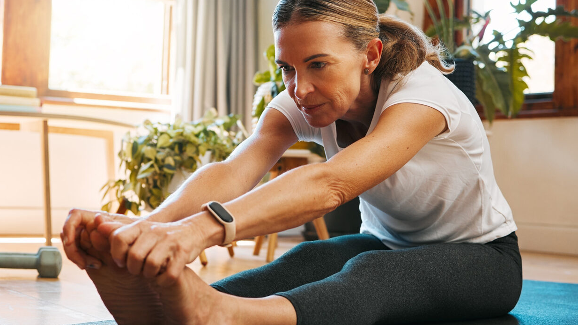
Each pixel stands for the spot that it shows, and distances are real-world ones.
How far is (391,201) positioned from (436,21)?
8.34 ft

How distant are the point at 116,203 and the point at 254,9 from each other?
4.69 ft

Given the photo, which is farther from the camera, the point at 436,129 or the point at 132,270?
the point at 436,129

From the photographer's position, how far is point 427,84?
3.98 ft

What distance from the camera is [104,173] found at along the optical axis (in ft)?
12.6

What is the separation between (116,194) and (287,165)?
2.18 feet

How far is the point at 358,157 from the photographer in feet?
3.43

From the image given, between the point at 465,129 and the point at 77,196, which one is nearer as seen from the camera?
the point at 465,129

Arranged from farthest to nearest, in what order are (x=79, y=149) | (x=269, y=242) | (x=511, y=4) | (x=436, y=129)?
(x=79, y=149) > (x=511, y=4) > (x=269, y=242) > (x=436, y=129)

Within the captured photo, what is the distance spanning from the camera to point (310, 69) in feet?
3.85

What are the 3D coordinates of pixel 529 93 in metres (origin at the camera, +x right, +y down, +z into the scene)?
(1.21, -0.35, 3.70)

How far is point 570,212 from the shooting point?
3480mm

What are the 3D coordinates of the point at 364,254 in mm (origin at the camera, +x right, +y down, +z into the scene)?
(125, 154, 1184)

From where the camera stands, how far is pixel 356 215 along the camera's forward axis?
3.26 metres

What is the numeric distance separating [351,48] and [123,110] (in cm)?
289

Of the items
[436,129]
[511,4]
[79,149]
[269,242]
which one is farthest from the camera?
[79,149]

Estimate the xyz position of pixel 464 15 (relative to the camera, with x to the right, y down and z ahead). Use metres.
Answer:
(0.95, -0.80, 3.95)

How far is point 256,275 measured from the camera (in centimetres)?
123

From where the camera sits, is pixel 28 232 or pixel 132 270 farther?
pixel 28 232

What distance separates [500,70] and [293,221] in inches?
95.1

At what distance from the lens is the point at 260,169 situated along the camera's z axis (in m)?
1.34

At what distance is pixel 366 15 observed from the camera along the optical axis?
48.5 inches

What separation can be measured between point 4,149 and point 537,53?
2749 mm
